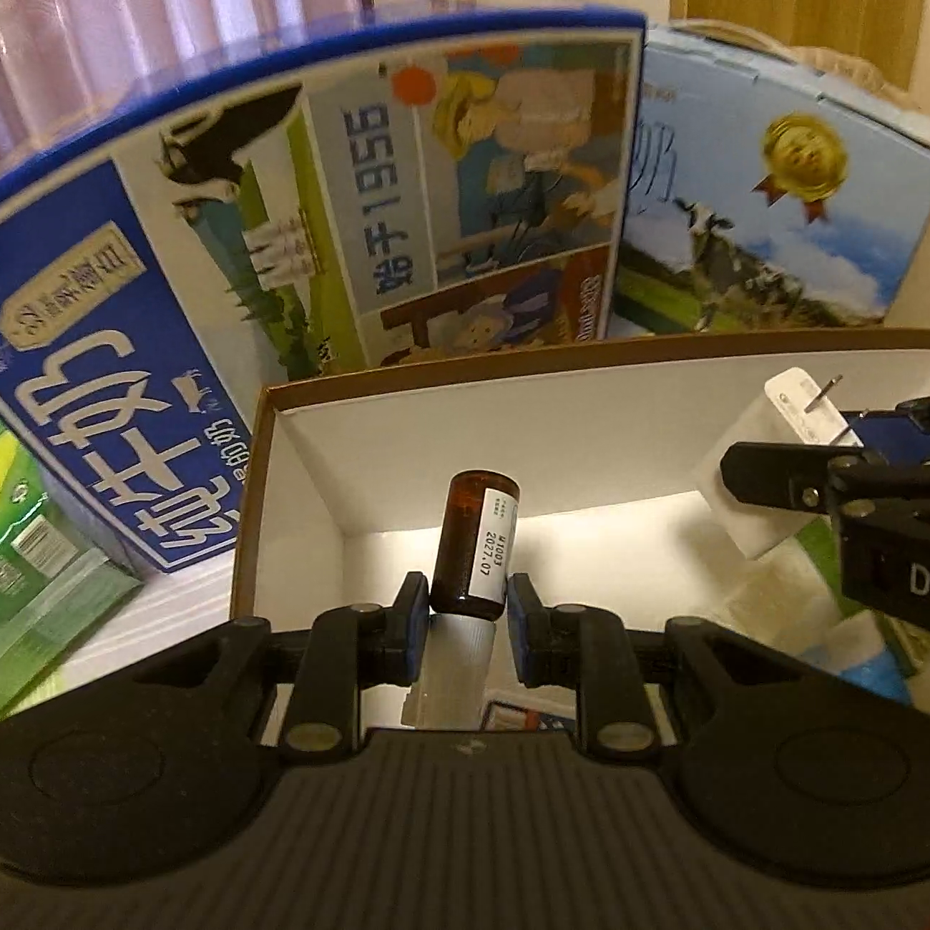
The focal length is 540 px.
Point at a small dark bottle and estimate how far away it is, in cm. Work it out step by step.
Position in the image: (469, 579)
Edge pixels: (440, 539), (511, 549)
Apparent size = sqrt((511 - 440)**2 + (549 - 539)**2) = 72 px
Actual size ~ 2.1 cm
Distance = focal length * actual size / apparent size = 540 * 2.1 / 72 = 15.8 cm
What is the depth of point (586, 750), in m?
0.061
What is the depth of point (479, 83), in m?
0.144
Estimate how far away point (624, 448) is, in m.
0.237
